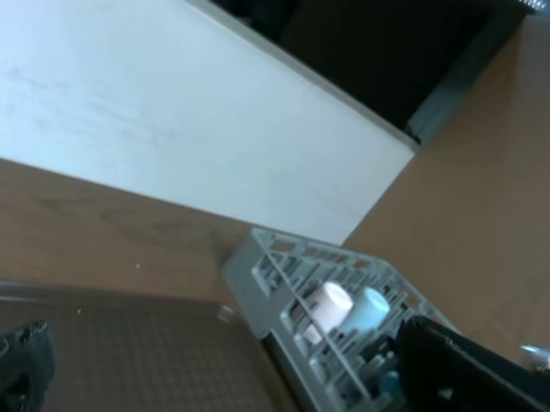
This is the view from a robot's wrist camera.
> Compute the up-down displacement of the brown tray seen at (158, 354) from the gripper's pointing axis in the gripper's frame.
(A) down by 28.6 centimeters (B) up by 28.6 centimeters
(A)
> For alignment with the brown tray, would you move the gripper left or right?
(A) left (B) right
(A)
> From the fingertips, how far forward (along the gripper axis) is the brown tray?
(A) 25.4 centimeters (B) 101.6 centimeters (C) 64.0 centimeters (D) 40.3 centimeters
(A)
